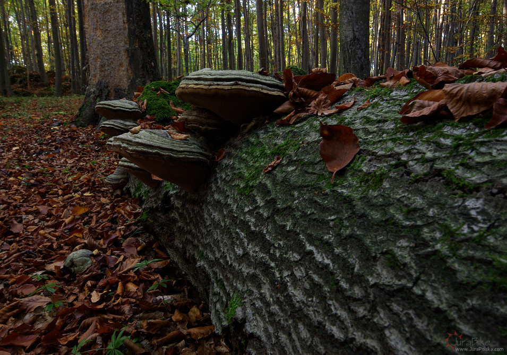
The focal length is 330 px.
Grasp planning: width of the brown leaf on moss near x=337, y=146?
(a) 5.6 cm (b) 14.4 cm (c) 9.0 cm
(a) 5.6 cm
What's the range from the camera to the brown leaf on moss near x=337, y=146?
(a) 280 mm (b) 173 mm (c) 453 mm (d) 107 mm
(c) 453 mm
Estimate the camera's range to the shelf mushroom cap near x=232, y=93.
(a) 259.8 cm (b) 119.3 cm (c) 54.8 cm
(c) 54.8 cm
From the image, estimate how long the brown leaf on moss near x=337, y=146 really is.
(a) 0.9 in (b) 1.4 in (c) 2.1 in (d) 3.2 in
(d) 3.2 in
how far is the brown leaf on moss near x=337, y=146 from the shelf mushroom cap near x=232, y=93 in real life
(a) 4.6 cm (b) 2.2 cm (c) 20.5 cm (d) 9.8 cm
(c) 20.5 cm
